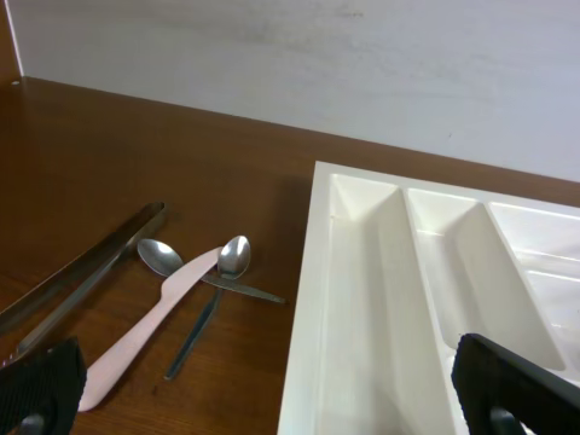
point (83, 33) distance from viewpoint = 22.9 inches
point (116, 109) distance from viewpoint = 22.8 inches
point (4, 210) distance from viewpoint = 14.1 inches
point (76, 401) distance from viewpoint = 3.6 inches
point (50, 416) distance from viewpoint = 3.2 inches
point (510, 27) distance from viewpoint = 19.7 inches
